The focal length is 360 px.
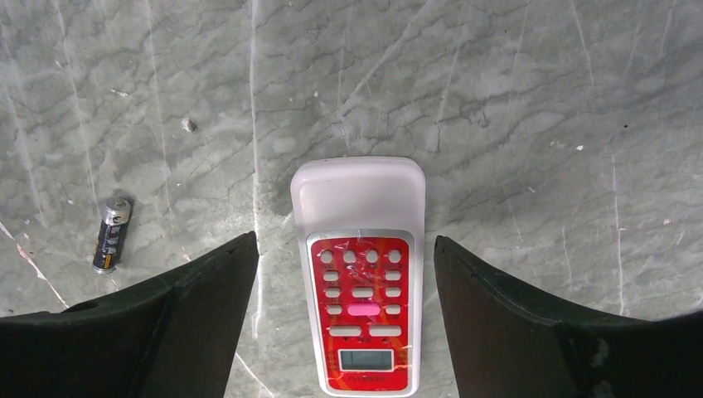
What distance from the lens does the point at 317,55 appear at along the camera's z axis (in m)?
0.135

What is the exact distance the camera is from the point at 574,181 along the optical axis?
0.151m

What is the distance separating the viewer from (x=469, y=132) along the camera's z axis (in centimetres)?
14.4

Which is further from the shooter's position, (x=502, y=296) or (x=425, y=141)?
(x=425, y=141)

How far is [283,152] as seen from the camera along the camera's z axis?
15.2cm

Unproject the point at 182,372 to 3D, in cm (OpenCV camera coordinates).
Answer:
(-4.3, 4.3, 8.7)

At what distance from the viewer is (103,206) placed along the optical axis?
6.67 inches

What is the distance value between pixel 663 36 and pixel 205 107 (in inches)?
6.80

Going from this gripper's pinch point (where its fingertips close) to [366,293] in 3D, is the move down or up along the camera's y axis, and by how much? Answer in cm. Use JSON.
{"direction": "down", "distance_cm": 2.4}

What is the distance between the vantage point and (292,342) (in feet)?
0.660

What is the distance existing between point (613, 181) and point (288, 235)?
0.144 metres

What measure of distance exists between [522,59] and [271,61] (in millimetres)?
94

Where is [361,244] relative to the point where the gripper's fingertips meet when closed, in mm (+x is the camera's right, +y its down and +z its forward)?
(7, 1, 1)

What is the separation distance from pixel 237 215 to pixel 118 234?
58 millimetres

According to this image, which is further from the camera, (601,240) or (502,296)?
(601,240)

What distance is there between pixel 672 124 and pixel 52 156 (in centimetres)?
26.0

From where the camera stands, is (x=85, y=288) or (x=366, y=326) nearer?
(x=366, y=326)

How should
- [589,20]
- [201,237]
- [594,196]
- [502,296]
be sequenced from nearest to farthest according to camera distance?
[502,296], [589,20], [594,196], [201,237]

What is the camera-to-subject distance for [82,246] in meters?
0.180

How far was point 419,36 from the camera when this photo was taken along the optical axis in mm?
130

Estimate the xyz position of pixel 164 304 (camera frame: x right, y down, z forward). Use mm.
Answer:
(-43, 24, 80)

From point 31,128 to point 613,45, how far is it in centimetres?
23.6

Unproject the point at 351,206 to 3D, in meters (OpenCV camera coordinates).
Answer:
(-0.003, 0.004, 0.144)

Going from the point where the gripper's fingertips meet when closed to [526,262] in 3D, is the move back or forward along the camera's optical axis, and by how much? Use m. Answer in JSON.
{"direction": "forward", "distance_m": 0.020}

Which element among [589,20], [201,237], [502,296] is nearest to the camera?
[502,296]

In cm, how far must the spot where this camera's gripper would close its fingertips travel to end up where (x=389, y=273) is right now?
2.4

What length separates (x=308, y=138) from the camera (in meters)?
0.149
